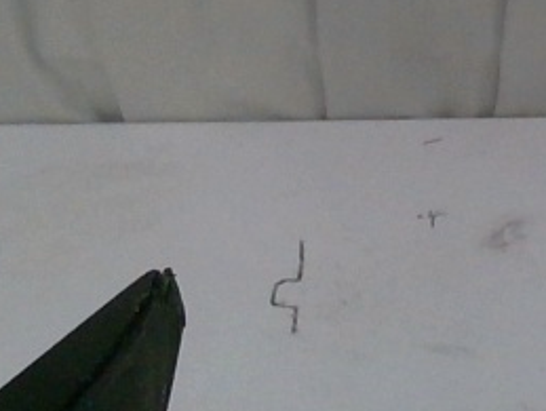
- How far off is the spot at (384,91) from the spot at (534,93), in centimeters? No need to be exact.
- 11cm
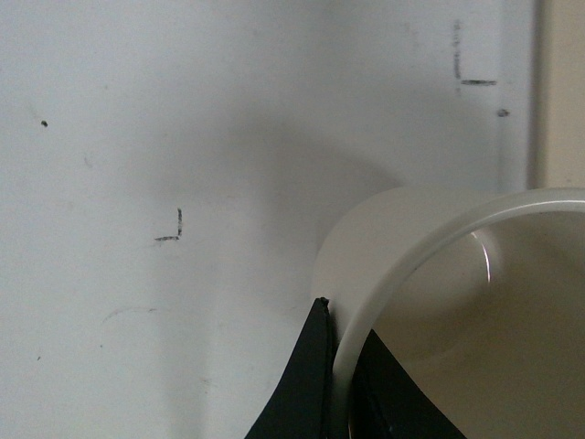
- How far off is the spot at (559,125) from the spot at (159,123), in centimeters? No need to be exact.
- 20cm
